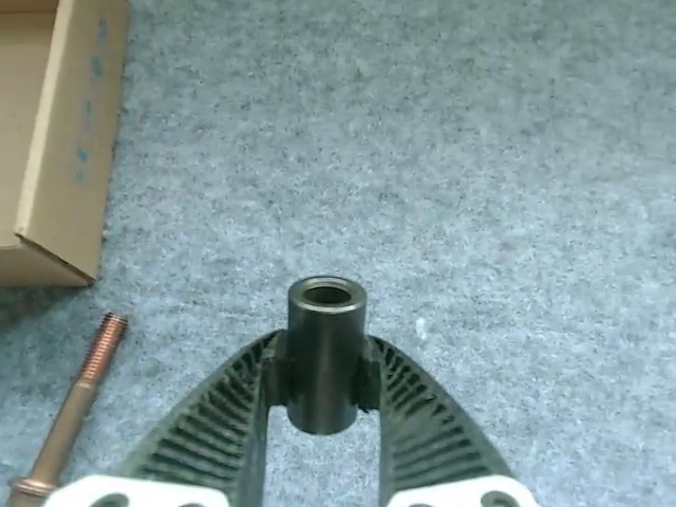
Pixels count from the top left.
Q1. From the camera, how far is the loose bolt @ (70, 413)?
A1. about 180 millimeters

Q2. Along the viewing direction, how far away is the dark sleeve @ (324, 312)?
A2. about 102 millimeters

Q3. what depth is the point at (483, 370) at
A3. about 201 millimeters

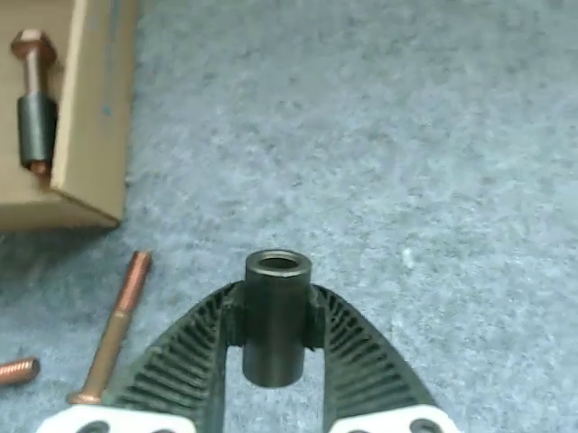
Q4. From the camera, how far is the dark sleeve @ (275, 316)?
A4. about 112 millimeters

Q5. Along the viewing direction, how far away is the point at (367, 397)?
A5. about 82 millimeters

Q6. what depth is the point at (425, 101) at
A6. about 214 millimeters

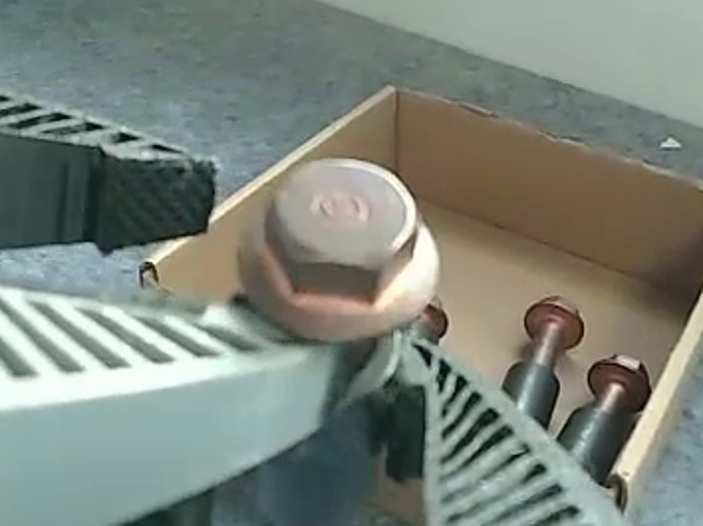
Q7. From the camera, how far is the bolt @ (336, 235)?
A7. about 90 millimeters

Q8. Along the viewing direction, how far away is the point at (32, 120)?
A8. about 109 millimeters

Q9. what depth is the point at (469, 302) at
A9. about 343 millimeters

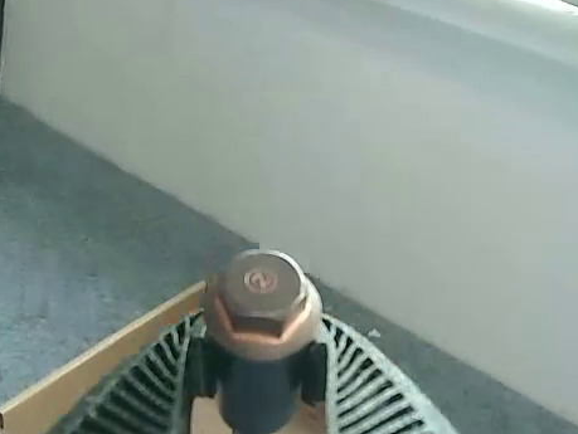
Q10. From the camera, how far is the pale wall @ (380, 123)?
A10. about 437 millimeters

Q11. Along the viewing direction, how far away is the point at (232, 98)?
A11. about 509 millimeters

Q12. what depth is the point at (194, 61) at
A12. about 522 millimeters

